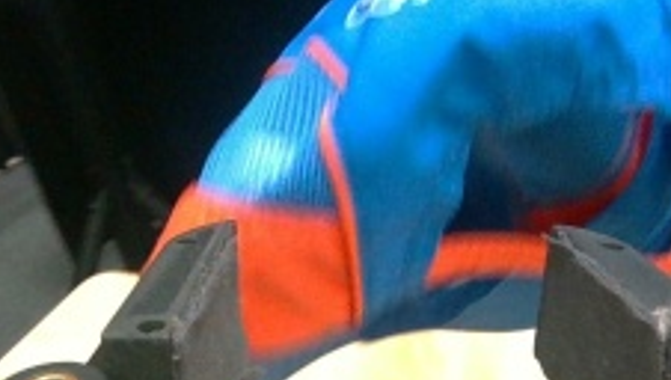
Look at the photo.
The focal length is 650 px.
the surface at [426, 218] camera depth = 5.7 in
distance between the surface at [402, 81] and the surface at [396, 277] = 1.8 in
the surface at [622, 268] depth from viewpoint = 3.5 in
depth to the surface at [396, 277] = 5.9 in
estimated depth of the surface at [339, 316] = 5.9 in
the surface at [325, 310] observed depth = 5.9 in
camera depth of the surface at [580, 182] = 6.0 in
